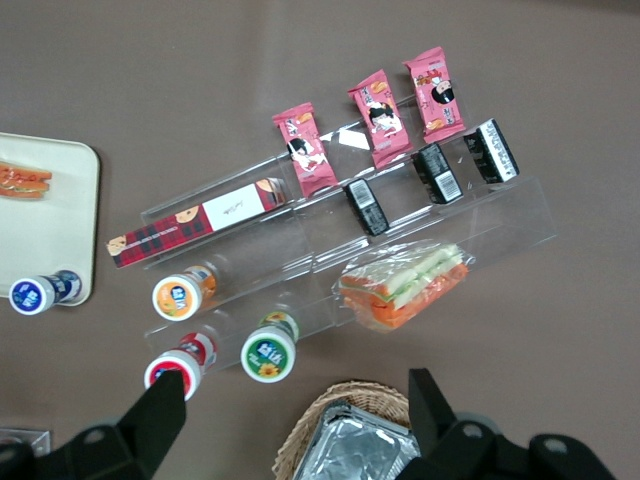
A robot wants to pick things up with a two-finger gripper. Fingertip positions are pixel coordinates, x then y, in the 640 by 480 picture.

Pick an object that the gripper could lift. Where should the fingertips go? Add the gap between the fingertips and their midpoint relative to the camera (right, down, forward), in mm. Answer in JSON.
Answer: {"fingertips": [[347, 217], [383, 198]], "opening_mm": 53, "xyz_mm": [52, -42, 496]}

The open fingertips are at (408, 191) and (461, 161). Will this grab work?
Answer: Yes

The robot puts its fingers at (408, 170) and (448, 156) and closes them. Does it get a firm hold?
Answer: Yes

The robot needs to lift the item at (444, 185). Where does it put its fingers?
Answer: [[416, 185], [452, 166]]

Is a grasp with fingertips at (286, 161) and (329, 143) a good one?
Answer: Yes

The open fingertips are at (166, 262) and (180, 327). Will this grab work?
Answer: Yes

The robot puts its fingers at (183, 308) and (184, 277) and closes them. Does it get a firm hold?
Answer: No

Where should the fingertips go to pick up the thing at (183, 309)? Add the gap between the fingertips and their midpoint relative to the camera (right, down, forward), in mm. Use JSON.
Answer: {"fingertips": [[169, 267], [201, 318]], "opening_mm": 76, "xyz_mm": [-176, 66, 487]}

